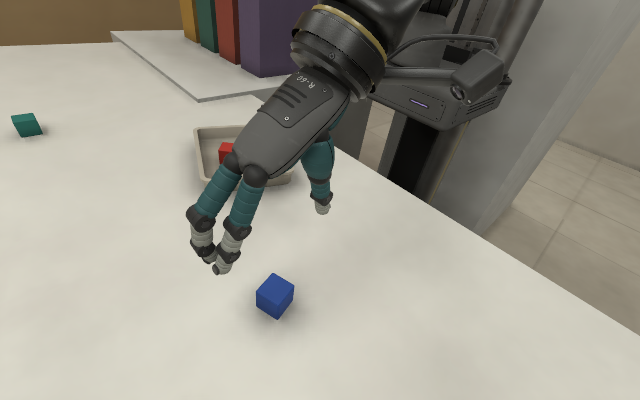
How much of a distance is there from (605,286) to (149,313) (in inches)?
77.85

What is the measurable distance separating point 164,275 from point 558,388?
0.402 metres

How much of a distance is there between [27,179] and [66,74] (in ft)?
1.467

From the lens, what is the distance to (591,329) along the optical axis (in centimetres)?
32.5

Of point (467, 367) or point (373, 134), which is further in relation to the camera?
point (373, 134)

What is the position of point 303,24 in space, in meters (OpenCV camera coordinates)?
(-0.010, -0.101, 0.168)

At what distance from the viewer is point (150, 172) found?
1.453 ft

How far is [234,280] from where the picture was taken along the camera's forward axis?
31.6 cm

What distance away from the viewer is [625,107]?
2471 mm

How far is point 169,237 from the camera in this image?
1.151 feet

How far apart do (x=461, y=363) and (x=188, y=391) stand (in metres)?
0.245

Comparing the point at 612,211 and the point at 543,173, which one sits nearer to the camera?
the point at 612,211

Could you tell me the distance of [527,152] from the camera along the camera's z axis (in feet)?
3.483

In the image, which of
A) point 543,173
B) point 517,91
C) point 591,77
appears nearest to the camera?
point 517,91

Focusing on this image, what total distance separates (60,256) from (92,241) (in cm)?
3.0

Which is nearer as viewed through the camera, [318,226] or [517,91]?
[318,226]

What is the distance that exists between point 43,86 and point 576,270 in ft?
7.184

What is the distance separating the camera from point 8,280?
0.285m

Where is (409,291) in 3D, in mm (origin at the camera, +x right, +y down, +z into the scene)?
(103, 105, 334)

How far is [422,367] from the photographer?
0.270 meters

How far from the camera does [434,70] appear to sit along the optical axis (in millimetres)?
176

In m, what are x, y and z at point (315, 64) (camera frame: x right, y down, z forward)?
(-0.003, -0.081, 0.173)

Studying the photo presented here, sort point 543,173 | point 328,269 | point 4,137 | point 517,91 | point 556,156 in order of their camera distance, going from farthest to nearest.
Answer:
point 556,156 → point 543,173 → point 517,91 → point 4,137 → point 328,269
